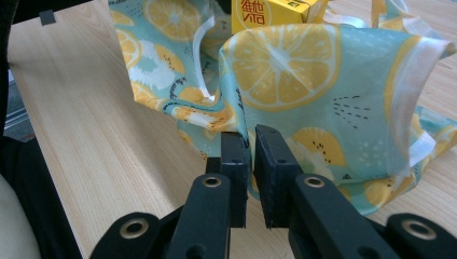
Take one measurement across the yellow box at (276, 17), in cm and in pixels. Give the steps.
Physical size ≈ 7.0 cm
Edges: (232, 17), (321, 17)
Apparent size = 321 - 232 = 89 px
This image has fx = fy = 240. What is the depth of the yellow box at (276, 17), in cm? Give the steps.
Depth = focal length × physical size / apparent size = 240 × 7.0 / 89 = 18.9 cm
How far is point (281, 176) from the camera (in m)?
0.077
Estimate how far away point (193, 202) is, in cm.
6.1
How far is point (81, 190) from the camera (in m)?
0.193
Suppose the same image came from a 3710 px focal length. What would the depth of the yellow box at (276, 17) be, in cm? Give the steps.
Depth = focal length × physical size / apparent size = 3710 × 7.0 / 89 = 291.8 cm
